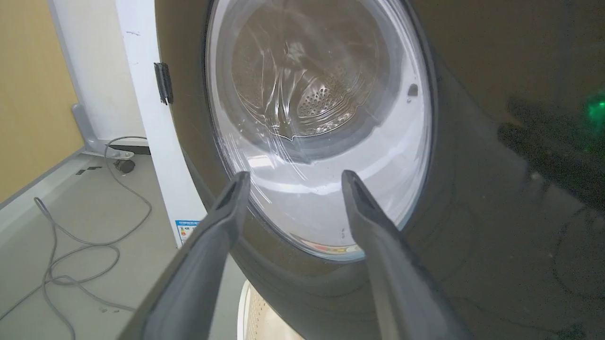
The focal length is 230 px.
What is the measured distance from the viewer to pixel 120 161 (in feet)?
3.024

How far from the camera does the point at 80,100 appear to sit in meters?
0.865

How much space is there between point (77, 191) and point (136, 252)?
425mm

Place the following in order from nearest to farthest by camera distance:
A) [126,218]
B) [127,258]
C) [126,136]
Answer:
[127,258]
[126,218]
[126,136]

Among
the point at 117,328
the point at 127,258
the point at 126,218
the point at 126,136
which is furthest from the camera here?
the point at 126,136

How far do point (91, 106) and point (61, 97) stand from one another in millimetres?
112

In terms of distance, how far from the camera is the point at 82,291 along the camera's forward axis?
1.735 feet

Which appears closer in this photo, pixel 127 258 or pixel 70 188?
pixel 127 258

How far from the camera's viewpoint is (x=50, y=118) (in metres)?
0.753

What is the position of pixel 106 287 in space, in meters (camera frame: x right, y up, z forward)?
(-0.474, -0.304, 0.544)

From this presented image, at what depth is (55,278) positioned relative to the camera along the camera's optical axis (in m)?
0.544

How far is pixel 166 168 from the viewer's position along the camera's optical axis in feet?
1.559

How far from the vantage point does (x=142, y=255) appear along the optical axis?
0.626 meters

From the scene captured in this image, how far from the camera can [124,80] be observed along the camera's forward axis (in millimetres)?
856

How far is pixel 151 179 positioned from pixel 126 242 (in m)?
0.315

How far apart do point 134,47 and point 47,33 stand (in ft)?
2.335

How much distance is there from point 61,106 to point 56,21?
0.945 ft

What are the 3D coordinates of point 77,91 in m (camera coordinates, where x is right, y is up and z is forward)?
(-0.847, 0.275, 0.844)

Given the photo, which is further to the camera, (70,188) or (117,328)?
(70,188)

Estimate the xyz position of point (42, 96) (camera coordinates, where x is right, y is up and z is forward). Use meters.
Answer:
(-0.851, 0.225, 0.716)

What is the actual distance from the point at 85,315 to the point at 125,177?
54.5 cm

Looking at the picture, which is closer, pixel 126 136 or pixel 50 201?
pixel 50 201

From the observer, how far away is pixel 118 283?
0.555m
